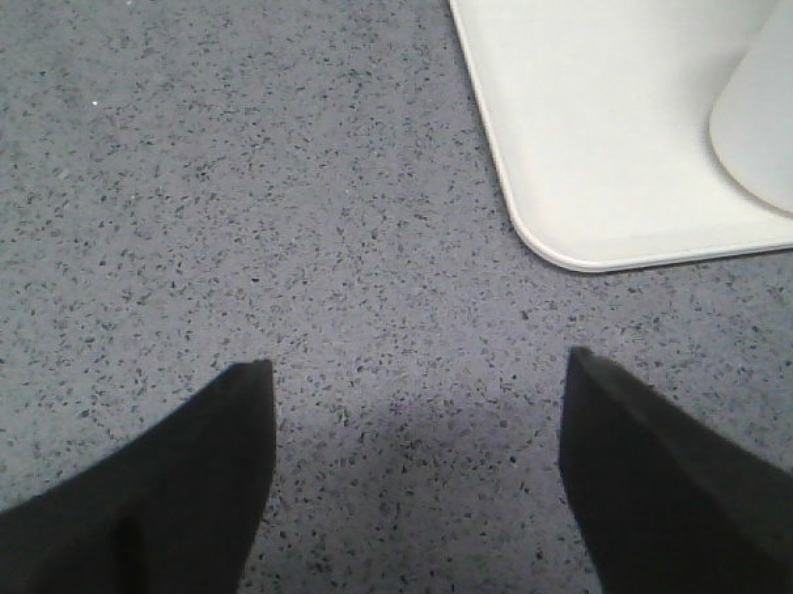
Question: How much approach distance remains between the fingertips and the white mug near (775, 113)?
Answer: 17.3 cm

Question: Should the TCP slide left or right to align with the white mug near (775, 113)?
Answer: Right

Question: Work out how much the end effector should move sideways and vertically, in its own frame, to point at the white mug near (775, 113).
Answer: 14.9 cm right, 3.2 cm up

